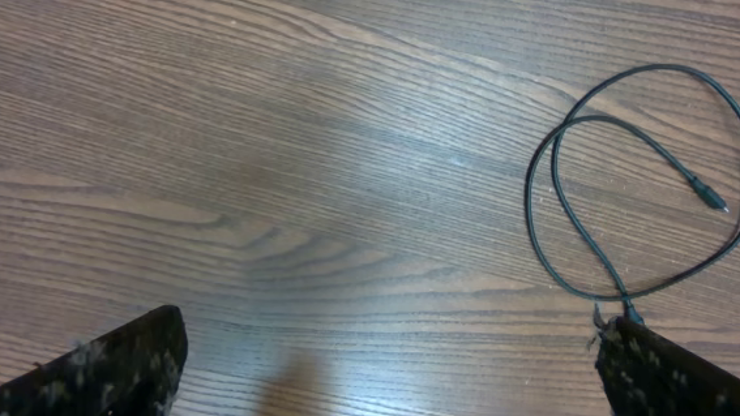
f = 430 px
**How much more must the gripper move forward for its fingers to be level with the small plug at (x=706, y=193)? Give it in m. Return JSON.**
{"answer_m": 0.24}

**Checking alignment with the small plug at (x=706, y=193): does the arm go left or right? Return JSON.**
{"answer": "right"}

